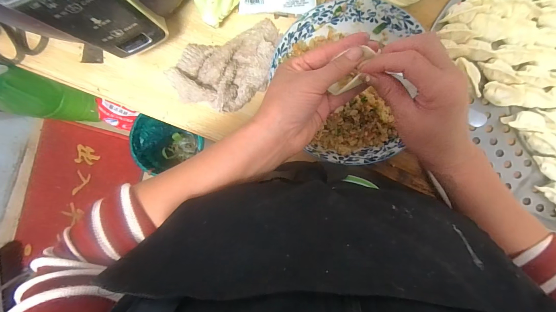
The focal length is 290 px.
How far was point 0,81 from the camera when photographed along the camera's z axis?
2.987 feet

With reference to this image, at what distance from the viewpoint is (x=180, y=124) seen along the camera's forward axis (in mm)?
437

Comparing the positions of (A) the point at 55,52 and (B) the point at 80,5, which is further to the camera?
(A) the point at 55,52

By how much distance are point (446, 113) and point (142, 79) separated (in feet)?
1.344

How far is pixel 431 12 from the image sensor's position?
1.237 ft

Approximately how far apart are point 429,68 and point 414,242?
14.1cm

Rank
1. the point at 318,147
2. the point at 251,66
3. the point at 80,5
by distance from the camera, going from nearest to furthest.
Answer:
1. the point at 80,5
2. the point at 318,147
3. the point at 251,66

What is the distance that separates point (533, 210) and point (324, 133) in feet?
0.929

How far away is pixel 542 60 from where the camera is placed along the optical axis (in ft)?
1.131

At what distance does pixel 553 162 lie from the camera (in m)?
0.341

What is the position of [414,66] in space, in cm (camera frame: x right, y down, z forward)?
(11.2, -7.3, 23.4)

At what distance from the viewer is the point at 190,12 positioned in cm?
42.7

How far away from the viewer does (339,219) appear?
0.206m

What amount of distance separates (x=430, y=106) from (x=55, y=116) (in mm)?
1379

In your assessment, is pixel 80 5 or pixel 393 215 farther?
pixel 80 5

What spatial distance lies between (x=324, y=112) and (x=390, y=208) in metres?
0.123

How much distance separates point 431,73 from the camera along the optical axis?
0.233 meters

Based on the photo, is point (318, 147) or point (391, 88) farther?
point (318, 147)

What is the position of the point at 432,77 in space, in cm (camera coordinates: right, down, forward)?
(12.6, -6.4, 23.3)

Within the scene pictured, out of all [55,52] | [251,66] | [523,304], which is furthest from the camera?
[55,52]

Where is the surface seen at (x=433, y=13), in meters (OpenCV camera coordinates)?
(0.205, -0.188, 0.376)

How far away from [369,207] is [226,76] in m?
0.275

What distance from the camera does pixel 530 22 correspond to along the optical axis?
0.338 m
